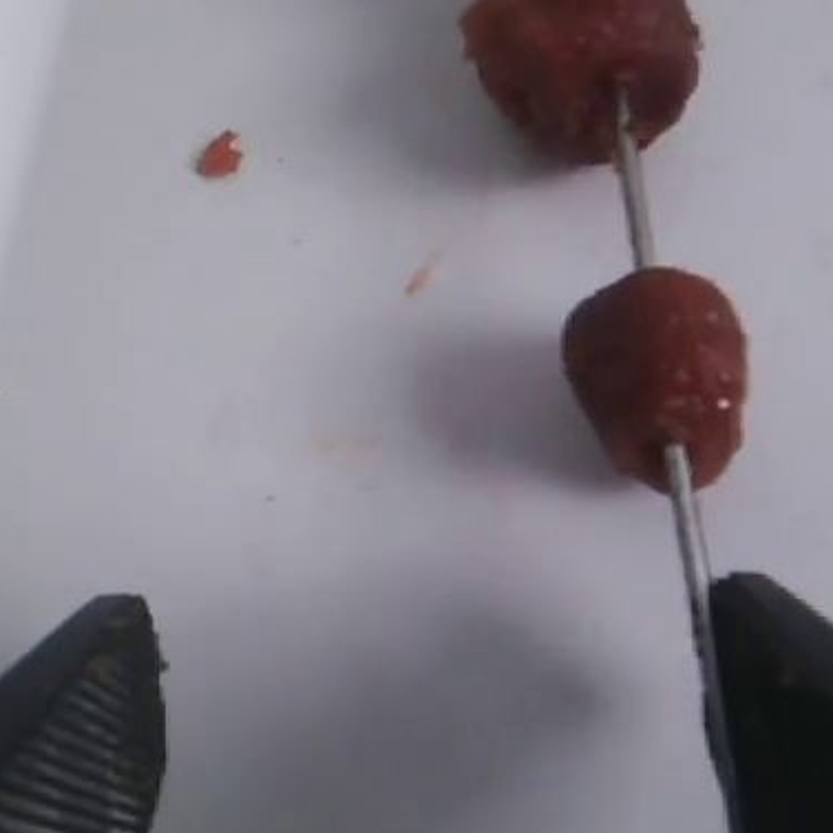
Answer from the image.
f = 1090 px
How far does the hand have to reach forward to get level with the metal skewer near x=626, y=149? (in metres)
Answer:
0.044 metres
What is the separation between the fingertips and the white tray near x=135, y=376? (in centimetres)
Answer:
7.9 centimetres
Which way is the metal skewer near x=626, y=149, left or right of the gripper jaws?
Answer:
right
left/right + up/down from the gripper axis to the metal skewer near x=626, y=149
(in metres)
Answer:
0.027 metres to the right, 0.049 metres up
